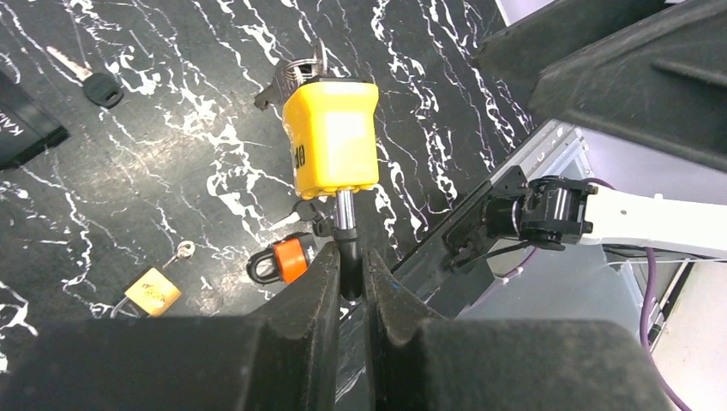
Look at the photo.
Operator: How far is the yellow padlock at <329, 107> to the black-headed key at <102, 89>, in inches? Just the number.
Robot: 12.0
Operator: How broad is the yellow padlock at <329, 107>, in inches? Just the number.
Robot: 1.2
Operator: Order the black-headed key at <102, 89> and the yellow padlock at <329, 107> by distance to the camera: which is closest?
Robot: yellow padlock
